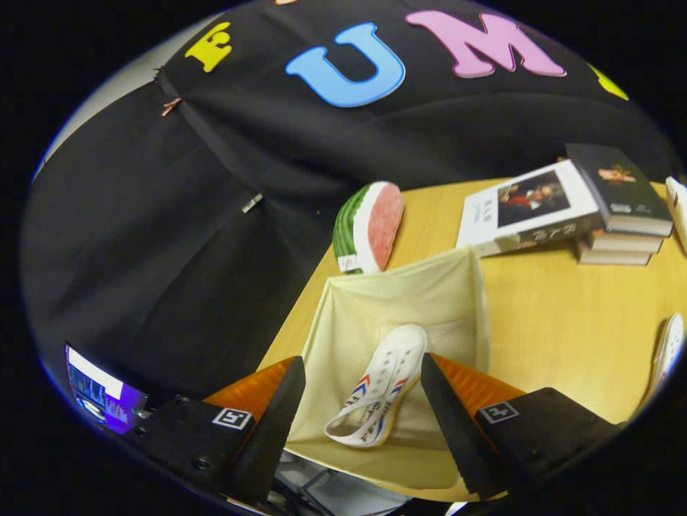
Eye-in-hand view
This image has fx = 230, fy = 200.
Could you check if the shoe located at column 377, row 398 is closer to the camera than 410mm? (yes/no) Yes
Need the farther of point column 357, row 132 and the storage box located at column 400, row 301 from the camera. Point column 357, row 132
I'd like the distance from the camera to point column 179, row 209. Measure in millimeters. About 722mm
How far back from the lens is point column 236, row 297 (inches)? About 34.0in
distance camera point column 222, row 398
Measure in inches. About 3.2in
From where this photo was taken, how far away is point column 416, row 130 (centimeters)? About 56.6cm
